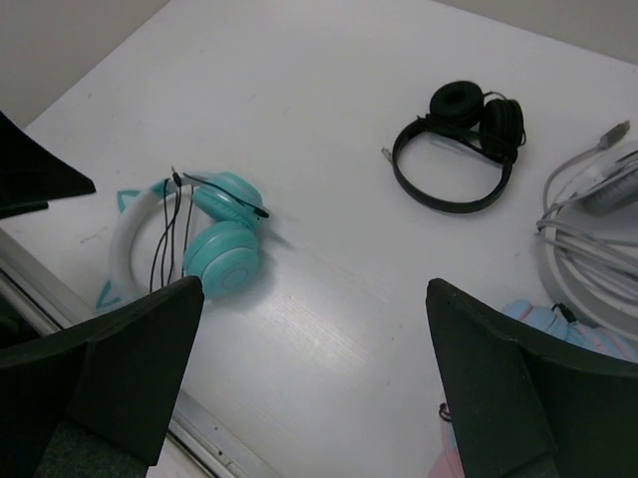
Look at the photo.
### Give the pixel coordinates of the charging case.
No charging case visible.

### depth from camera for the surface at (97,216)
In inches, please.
21.5

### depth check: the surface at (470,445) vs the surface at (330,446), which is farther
surface at (330,446)

